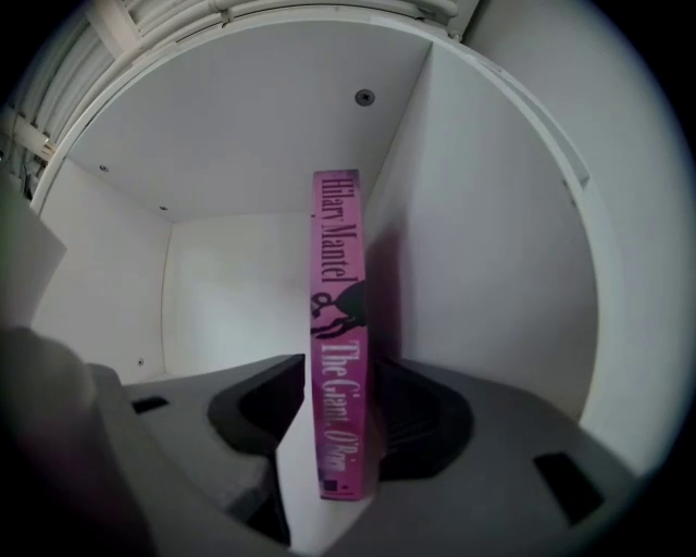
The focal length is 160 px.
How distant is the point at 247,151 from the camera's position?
131 millimetres

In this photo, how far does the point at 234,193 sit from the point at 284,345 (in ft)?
0.766

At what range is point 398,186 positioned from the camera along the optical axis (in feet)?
0.414

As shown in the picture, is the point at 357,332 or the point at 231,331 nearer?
the point at 357,332

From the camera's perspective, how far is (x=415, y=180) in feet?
0.319

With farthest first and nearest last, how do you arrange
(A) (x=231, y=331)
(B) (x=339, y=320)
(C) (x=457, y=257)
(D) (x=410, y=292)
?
(A) (x=231, y=331)
(D) (x=410, y=292)
(B) (x=339, y=320)
(C) (x=457, y=257)

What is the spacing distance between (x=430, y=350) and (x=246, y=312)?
245 millimetres

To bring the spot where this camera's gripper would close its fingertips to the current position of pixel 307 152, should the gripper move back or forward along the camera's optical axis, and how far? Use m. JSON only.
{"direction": "forward", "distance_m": 0.037}

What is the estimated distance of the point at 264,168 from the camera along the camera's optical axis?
0.159m

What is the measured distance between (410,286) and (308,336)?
0.175 m

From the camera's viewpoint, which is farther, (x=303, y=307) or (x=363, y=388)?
(x=303, y=307)

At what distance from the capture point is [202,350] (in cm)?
21.0

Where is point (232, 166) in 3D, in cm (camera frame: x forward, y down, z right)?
(14.7, -12.8, -13.0)

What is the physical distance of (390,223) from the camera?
0.147 m

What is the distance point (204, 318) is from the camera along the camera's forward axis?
21.8cm

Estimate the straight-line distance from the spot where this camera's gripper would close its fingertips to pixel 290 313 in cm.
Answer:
14.5

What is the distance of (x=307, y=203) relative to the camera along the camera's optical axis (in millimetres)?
239

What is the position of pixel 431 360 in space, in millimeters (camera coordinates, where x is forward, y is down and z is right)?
(79, 46, 48)

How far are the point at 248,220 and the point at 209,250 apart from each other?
0.087 metres

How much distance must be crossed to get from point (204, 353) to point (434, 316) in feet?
1.066

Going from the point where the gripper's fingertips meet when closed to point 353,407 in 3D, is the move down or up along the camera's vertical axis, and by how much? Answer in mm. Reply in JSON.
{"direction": "down", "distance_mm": 27}

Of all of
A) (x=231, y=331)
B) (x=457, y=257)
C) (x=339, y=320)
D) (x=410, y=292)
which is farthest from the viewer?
(x=231, y=331)

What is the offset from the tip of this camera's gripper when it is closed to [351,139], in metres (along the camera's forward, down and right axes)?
(0.023, -0.184, 0.014)

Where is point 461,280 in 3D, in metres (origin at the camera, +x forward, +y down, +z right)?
(0.063, 0.001, 0.051)

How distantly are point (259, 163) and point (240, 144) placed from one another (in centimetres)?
3.2

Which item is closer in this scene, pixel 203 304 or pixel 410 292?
pixel 410 292

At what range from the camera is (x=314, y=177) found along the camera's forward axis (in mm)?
103
